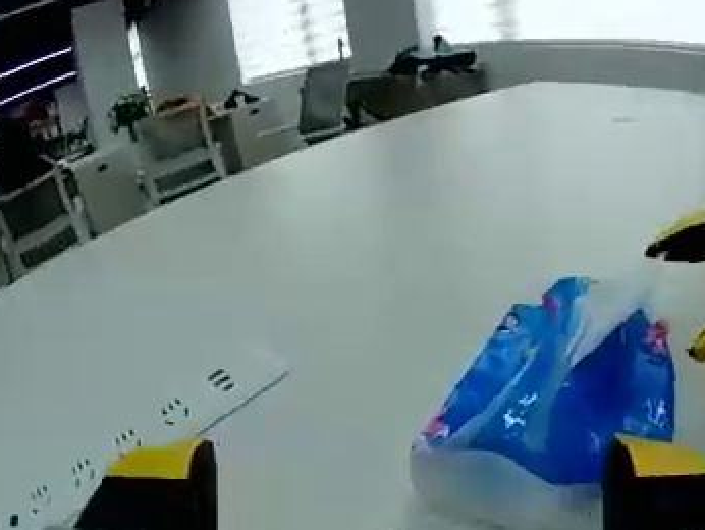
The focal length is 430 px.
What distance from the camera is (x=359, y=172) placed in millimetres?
687

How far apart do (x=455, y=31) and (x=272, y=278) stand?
91.52 inches

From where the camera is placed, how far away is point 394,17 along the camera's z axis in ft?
8.040

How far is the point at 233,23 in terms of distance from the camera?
4094mm

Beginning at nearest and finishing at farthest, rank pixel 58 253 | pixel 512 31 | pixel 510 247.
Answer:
pixel 510 247
pixel 512 31
pixel 58 253

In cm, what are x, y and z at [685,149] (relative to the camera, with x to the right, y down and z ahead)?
(51.3, -17.9, 50.6)

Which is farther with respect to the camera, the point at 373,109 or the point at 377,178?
the point at 373,109

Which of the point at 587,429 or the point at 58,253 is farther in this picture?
the point at 58,253

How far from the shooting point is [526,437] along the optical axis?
0.140 m

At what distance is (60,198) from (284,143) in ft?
5.748

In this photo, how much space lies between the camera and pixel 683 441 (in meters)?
0.158

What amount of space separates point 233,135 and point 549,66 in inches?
91.16

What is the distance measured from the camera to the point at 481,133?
776 millimetres

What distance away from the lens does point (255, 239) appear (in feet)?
1.727

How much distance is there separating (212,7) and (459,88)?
147.11 inches

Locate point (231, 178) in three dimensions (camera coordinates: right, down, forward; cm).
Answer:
(-25.8, -17.7, 87.0)

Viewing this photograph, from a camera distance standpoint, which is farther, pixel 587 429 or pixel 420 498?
pixel 420 498

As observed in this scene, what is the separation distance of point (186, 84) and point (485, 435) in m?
5.986

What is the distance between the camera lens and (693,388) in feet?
0.596

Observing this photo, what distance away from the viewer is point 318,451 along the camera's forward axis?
0.742 ft

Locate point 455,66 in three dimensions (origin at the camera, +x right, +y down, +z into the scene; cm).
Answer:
(48.7, -98.9, 193.7)

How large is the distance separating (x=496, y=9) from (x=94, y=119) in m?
4.879

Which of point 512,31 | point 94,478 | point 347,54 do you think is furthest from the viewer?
point 347,54
